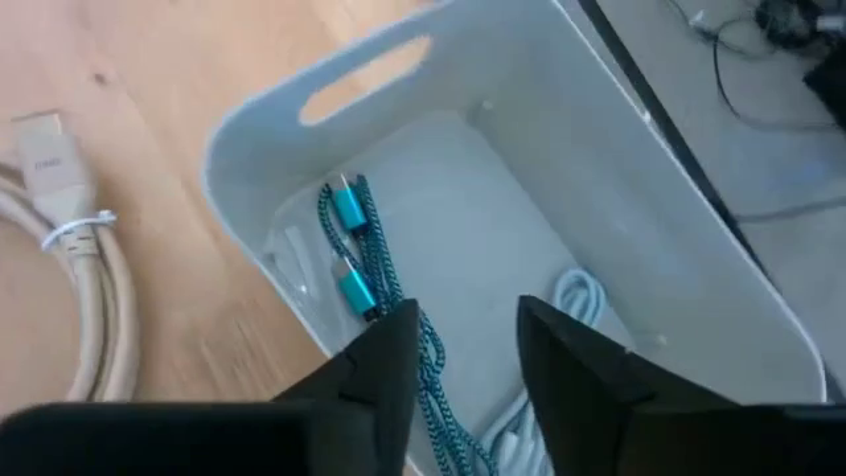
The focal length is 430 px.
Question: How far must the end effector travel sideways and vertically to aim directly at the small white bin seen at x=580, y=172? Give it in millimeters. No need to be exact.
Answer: About 60 millimeters right and 17 millimeters up.

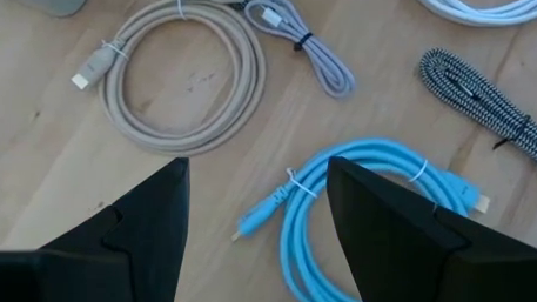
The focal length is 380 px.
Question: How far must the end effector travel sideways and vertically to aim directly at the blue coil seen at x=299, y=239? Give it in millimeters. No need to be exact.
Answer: About 47 millimeters right and 134 millimeters down.

